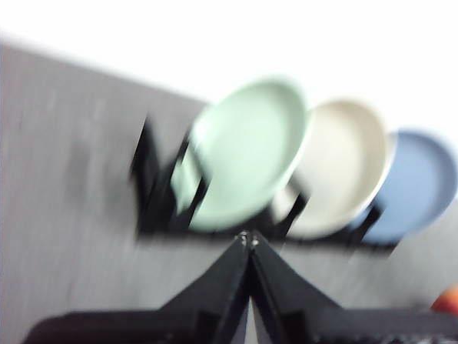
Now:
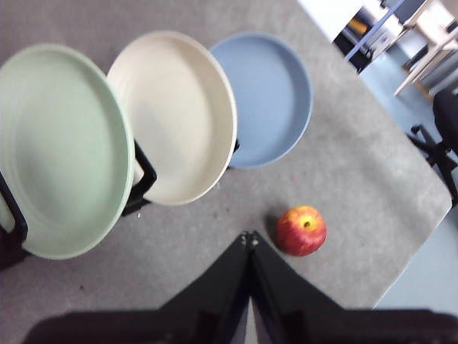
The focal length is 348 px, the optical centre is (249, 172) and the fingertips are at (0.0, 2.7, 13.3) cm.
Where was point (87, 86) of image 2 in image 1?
[283, 106]
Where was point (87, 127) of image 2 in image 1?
[270, 137]
